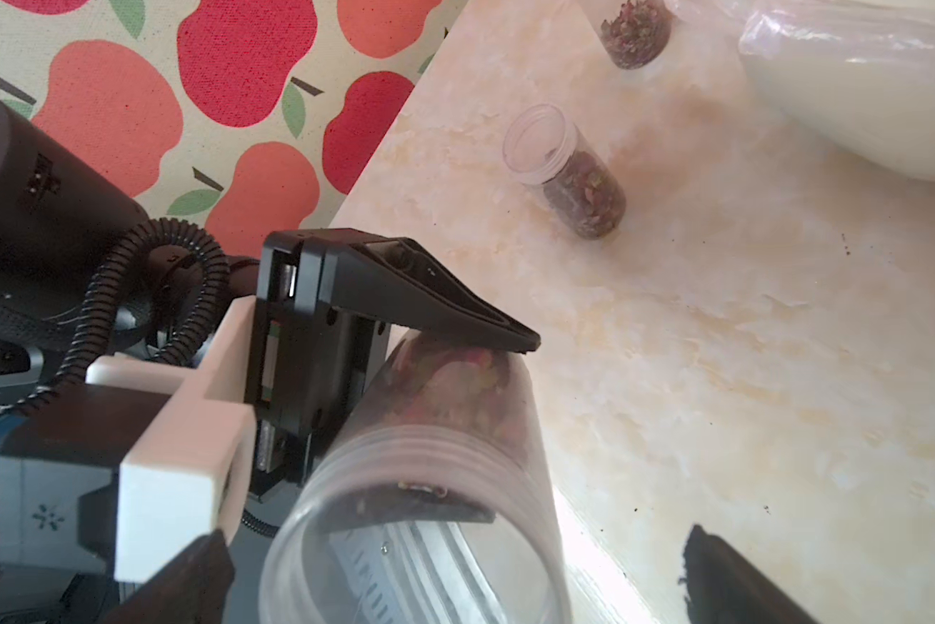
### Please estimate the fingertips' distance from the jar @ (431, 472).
The fingertips are 18 mm from the jar @ (431, 472).

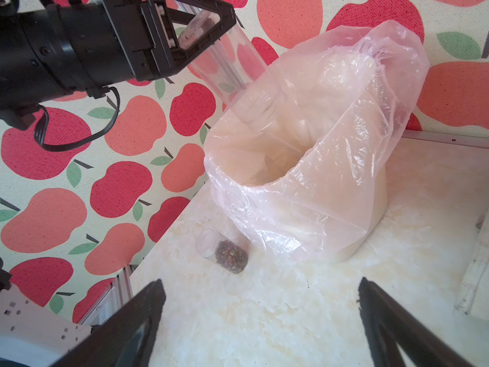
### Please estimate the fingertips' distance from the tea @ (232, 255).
The fingertips are 371 mm from the tea @ (232, 255).

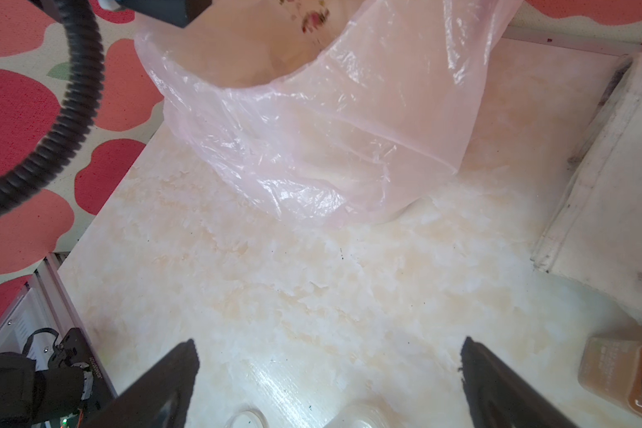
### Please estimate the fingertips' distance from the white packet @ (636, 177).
The fingertips are 296 mm from the white packet @ (636, 177).

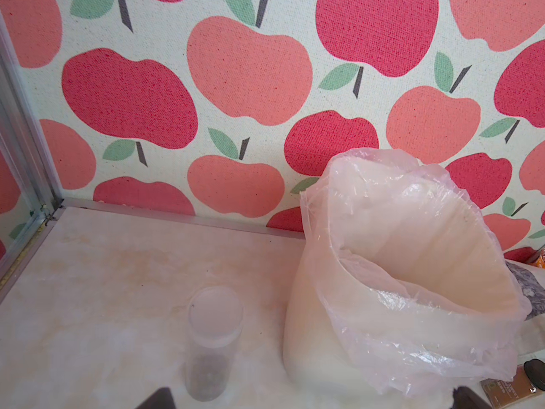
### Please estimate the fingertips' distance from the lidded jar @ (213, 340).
The fingertips are 191 mm from the lidded jar @ (213, 340).

